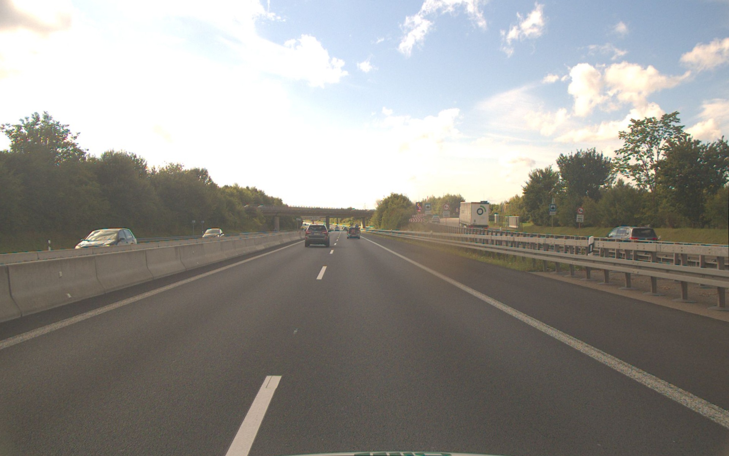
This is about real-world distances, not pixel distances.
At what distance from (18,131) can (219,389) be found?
53.8 meters

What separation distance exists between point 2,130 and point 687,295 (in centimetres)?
5367

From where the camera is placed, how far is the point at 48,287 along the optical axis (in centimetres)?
1120

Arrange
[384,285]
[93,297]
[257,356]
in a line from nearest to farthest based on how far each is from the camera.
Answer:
[257,356] < [93,297] < [384,285]

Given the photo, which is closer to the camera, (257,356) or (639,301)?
(257,356)

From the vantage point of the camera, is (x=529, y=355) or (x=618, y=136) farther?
(x=618, y=136)

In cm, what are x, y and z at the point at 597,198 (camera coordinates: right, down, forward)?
(2574, -278, 6948)

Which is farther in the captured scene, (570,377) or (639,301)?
(639,301)

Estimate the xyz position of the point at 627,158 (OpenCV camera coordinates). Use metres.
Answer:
(23.43, -5.75, 55.92)

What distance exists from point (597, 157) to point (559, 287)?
58.7 metres

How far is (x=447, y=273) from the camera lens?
67.2ft

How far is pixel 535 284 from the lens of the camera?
1682cm

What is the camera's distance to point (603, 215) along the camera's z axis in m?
62.9

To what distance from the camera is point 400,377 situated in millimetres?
6343

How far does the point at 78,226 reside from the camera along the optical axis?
59.7m

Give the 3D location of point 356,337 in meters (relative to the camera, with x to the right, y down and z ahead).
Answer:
(-0.20, 1.54, 8.76)

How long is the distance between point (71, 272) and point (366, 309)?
5.95 m

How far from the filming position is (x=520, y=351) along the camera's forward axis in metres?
7.75

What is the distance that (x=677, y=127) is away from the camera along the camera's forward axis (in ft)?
183

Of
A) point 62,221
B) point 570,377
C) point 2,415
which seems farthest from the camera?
point 62,221

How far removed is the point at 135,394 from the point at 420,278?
13.5 m

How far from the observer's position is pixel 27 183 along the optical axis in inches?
2007

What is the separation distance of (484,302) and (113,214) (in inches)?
2425
